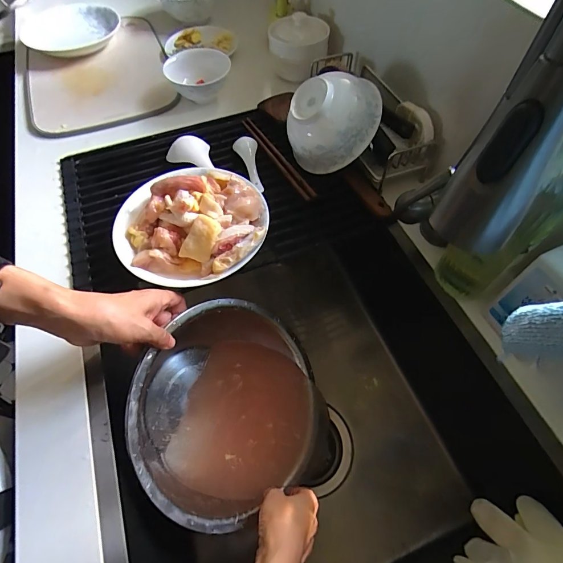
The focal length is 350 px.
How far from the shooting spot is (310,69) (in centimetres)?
63.1

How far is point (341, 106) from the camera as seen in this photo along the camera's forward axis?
489 millimetres

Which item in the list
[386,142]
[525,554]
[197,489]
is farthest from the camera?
[386,142]

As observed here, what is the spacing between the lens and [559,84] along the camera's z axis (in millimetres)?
161

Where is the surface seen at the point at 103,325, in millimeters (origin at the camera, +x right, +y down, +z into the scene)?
(-166, 41, 326)

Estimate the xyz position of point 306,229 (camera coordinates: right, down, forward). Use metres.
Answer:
(0.037, -0.075, 0.504)

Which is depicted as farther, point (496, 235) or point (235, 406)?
point (235, 406)

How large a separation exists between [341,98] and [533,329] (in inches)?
17.16

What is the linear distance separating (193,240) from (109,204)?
0.668 ft

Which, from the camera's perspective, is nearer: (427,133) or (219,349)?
(427,133)

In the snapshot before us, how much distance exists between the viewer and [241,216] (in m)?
0.45

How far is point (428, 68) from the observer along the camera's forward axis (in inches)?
19.82

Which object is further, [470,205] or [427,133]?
[427,133]

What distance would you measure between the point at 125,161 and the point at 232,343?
356 mm

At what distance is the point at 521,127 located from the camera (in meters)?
0.17

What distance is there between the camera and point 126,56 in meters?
0.76

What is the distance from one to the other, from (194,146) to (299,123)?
17.6 centimetres

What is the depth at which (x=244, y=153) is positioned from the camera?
1.876 feet

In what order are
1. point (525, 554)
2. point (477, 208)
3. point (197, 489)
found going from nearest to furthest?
point (477, 208) < point (525, 554) < point (197, 489)

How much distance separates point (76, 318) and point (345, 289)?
42.5 centimetres

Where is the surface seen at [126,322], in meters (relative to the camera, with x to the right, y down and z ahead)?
(-0.150, 0.040, 0.338)

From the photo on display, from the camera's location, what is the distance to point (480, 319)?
1.431ft

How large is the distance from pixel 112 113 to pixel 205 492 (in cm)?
65.7
